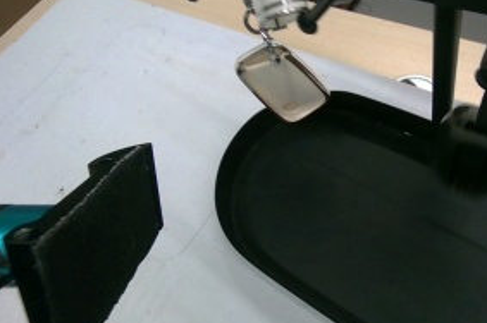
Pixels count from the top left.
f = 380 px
Width of the shiny silver tag @ (276,76) please. [cm] Tell me briefly.
=> About 3.6 centimeters.
